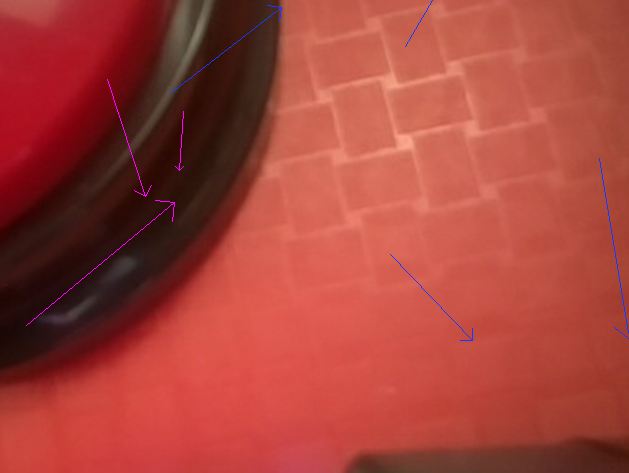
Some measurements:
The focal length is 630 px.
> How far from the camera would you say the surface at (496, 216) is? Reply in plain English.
In camera coordinates, the surface at (496, 216) has a depth of 3.0in.
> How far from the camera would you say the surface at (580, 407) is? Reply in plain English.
The surface at (580, 407) lies at roughly 2.9in from the camera.
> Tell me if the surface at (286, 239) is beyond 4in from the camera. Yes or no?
No.
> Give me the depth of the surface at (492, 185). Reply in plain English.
The distance from the camera to the surface at (492, 185) comes out to 3.1in.
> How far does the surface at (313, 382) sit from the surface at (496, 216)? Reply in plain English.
From the surface at (496, 216) to the surface at (313, 382) it is 1.1in.
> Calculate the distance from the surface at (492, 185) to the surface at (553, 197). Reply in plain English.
A string stretched from the surface at (492, 185) to the surface at (553, 197) would measure 0.3in.
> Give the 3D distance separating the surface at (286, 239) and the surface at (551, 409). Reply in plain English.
The segment joining the surface at (286, 239) and the surface at (551, 409) has a length of 1.4in.
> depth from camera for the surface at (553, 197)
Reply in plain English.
From the viewpoint of this photo, the surface at (553, 197) is 3.1in away.
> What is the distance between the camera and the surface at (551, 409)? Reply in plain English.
The camera depth at the surface at (551, 409) is 2.9in.
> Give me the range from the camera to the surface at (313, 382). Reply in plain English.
The estimated depth of the surface at (313, 382) from the camera is 2.8in.
